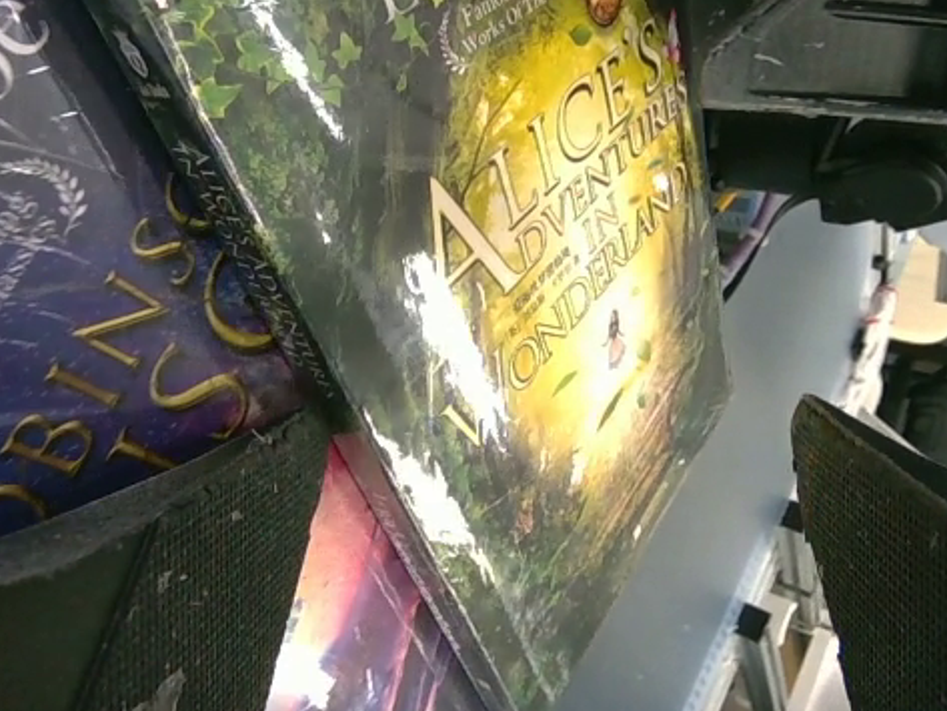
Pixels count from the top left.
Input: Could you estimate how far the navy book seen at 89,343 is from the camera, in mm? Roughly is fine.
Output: Around 110 mm
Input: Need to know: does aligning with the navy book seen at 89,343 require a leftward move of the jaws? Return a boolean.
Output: True
